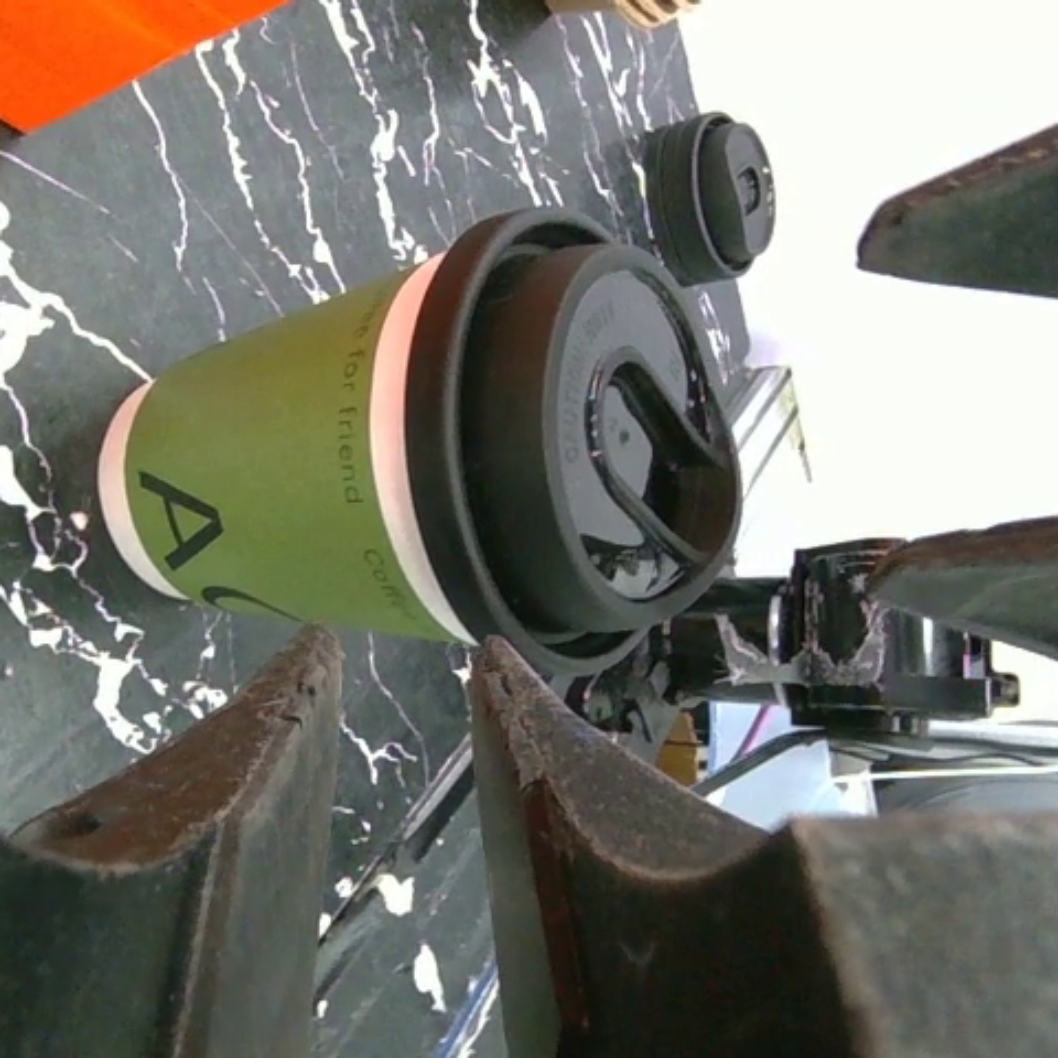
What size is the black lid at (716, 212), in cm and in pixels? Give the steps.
Actual size: about 8.5 cm
Opposite edges: (693, 120), (732, 276)
Size in the image = sqrt((732 - 693)^2 + (276 - 120)^2) = 161 px
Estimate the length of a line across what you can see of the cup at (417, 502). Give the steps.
Actual size: about 12.0 cm
Opposite edges: (204, 600), (709, 369)
Size in the image = sqrt((709 - 204)^2 + (600 - 369)^2) = 555 px
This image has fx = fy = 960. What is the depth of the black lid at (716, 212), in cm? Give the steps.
Distance from the camera = focal length * actual size / size in the image = 960 * 8.5 / 161 = 50.7 cm
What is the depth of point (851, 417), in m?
0.684
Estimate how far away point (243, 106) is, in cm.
27.5
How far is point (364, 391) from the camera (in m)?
0.165
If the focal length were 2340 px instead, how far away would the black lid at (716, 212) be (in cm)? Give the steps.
Distance from the camera = focal length * actual size / size in the image = 2340 * 8.5 / 161 = 123.5 cm
